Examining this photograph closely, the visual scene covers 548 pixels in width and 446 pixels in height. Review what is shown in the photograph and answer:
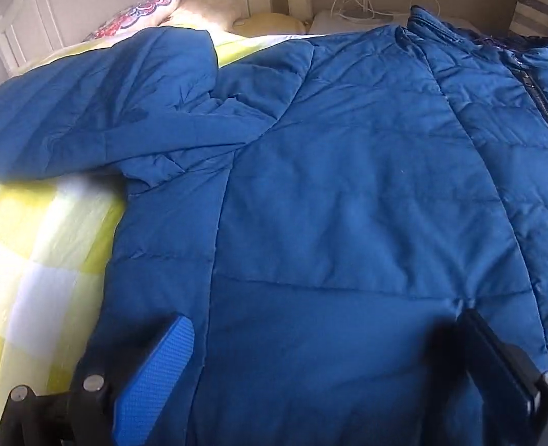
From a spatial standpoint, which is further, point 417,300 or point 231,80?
point 231,80

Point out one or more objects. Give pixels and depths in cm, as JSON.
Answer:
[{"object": "blue quilted jacket", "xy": [377, 207], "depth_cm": 12.5}]

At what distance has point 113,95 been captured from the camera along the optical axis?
0.184 m

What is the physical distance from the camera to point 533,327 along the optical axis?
0.271 feet

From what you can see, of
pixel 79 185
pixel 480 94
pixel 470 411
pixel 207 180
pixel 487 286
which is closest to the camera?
pixel 470 411

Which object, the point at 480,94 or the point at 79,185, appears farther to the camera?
the point at 79,185

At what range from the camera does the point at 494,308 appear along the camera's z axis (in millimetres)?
91

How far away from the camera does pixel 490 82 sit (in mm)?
174

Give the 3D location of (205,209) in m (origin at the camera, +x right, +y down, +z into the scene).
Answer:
(-0.030, -0.006, 0.136)

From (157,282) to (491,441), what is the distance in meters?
0.137

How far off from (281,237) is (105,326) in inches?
3.21

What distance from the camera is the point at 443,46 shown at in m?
0.210

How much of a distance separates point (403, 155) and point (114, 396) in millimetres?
147

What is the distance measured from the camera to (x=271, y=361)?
9.8 centimetres

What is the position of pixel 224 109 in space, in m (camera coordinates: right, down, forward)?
(-0.030, -0.064, 0.174)

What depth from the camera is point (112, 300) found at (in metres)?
0.118

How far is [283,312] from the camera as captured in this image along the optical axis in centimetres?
10.8

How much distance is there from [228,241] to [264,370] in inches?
2.07
